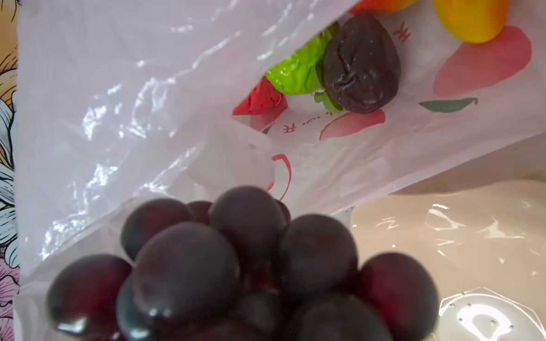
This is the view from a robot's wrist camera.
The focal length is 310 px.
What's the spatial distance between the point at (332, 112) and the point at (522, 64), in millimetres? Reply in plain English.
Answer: My estimate is 148 millimeters.
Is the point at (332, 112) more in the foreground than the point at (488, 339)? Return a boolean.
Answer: false
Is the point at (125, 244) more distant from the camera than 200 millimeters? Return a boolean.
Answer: false
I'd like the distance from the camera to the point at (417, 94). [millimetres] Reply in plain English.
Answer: 230 millimeters.
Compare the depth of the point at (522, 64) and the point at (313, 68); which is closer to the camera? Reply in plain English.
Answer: Going with the point at (522, 64).
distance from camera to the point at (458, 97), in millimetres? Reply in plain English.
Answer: About 208 millimeters.
